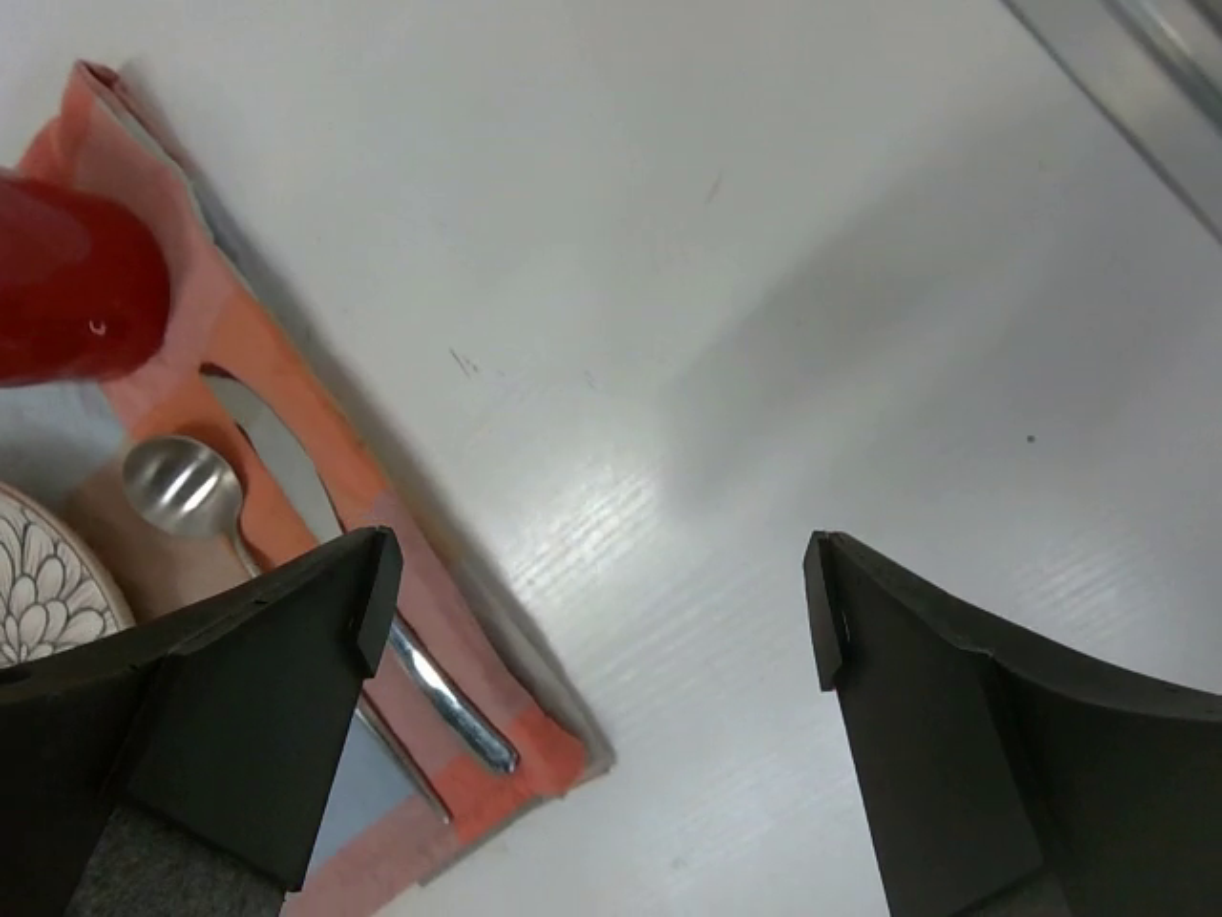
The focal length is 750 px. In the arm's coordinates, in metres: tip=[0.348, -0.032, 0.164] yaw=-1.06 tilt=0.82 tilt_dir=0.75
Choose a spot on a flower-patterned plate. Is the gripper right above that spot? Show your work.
Flower-patterned plate: pixel (62, 600)
Going straight down, the gripper lands at: (709, 472)
Offset right in the image ≈ -0.305 m
Offset up in the image ≈ -0.069 m
Image right, in the arm's axes = (cos(yaw), sin(yaw)) = (cos(-1.06), sin(-1.06)) = (0.489, -0.872)
Image up, in the arm's axes = (-sin(yaw), cos(yaw)) = (0.872, 0.489)
Move = offset right × image right + offset up × image up = -0.305 × (0.489, -0.872) + (-0.069) × (0.872, 0.489) = (-0.209, 0.232) m
Goal = tip + move = (0.348, -0.032) + (-0.209, 0.232) = (0.139, 0.200) m
Distance to move = √((-0.209)² + 0.232²) = 0.312 m
Lined up (within 0.02 m)? 0.312 ≥ 0.02, so no
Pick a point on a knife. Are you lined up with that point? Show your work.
Knife: pixel (273, 440)
Going straight down, the gripper lands at: (709, 472)
Offset right in the image ≈ -0.186 m
Offset up in the image ≈ 0.009 m
Image right, in the arm's axes = (cos(yaw), sin(yaw)) = (cos(-1.06), sin(-1.06)) = (0.489, -0.872)
Image up, in the arm's axes = (-sin(yaw), cos(yaw)) = (0.872, 0.489)
Move = offset right × image right + offset up × image up = -0.186 × (0.489, -0.872) + 0.009 × (0.872, 0.489) = (-0.083, 0.167) m
Goal = tip + move = (0.348, -0.032) + (-0.083, 0.167) = (0.265, 0.135) m
Distance to move = √((-0.083)² + 0.167²) = 0.186 m
Lined up (within 0.02 m)? 0.186 ≥ 0.02, so no
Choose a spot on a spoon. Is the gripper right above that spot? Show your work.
Spoon: pixel (180, 482)
Going straight down, the gripper lands at: (709, 472)
Offset right in the image ≈ -0.227 m
Offset up in the image ≈ -0.009 m
Image right, in the arm's axes = (cos(yaw), sin(yaw)) = (cos(-1.06), sin(-1.06)) = (0.489, -0.872)
Image up, in the arm's axes = (-sin(yaw), cos(yaw)) = (0.872, 0.489)
Move = offset right × image right + offset up × image up = -0.227 × (0.489, -0.872) + (-0.009) × (0.872, 0.489) = (-0.119, 0.194) m
Goal = tip + move = (0.348, -0.032) + (-0.119, 0.194) = (0.229, 0.162) m
Distance to move = √((-0.119)² + 0.194²) = 0.228 m
Lined up (within 0.02 m)? 0.228 ≥ 0.02, so no
